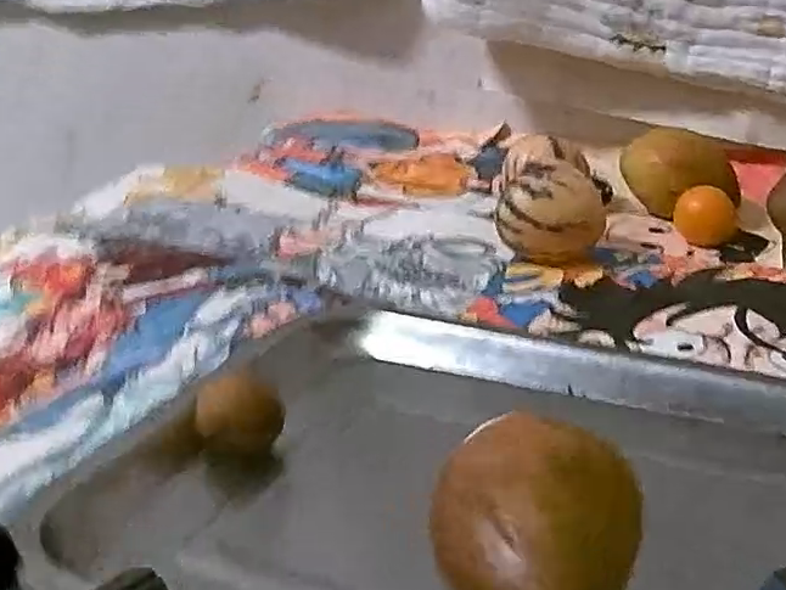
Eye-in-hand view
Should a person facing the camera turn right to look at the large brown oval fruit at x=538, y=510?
No
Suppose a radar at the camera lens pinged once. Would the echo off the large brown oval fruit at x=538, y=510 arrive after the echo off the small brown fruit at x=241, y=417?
No
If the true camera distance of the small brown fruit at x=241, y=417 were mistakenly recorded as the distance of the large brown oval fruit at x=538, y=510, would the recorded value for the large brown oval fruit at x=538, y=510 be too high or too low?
Too high
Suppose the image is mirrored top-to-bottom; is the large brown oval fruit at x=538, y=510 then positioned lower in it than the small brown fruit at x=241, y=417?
No
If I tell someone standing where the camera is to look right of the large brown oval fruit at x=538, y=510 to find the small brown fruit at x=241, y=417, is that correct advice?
No
